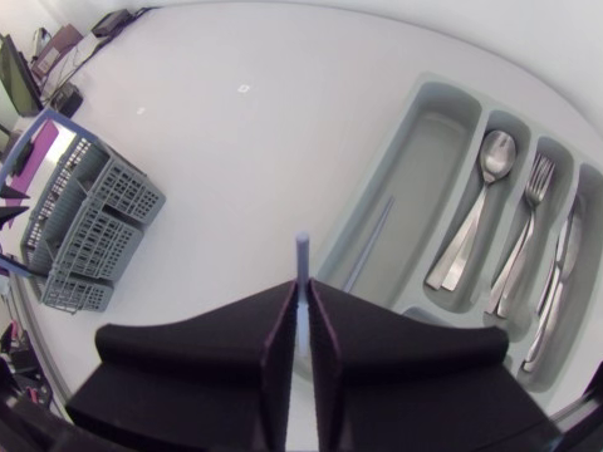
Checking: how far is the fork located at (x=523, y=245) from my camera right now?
The fork located at (x=523, y=245) sits about 9.4 in away.

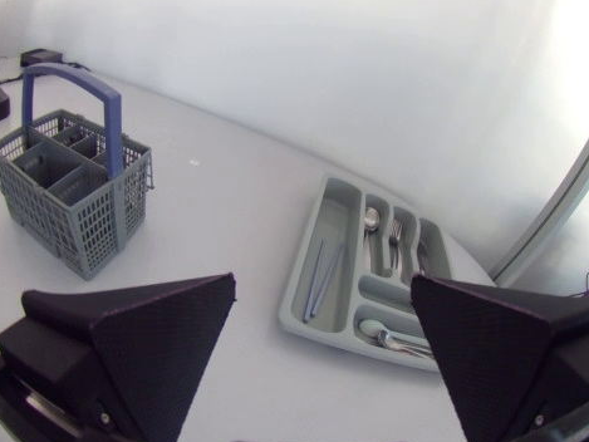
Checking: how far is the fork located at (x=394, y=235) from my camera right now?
The fork located at (x=394, y=235) sits about 22.1 in away.

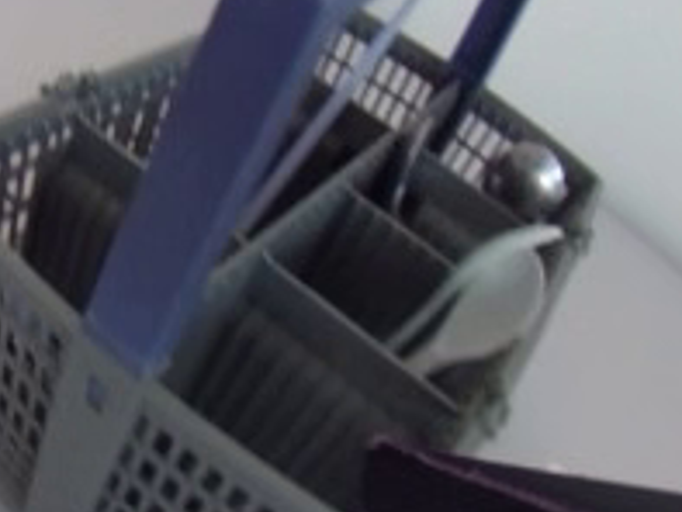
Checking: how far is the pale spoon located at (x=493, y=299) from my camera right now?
The pale spoon located at (x=493, y=299) sits about 9.3 in away.

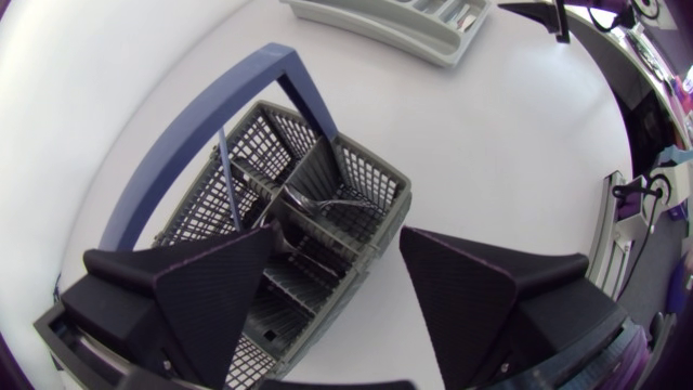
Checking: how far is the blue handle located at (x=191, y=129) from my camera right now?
The blue handle located at (x=191, y=129) sits about 3.0 in away.

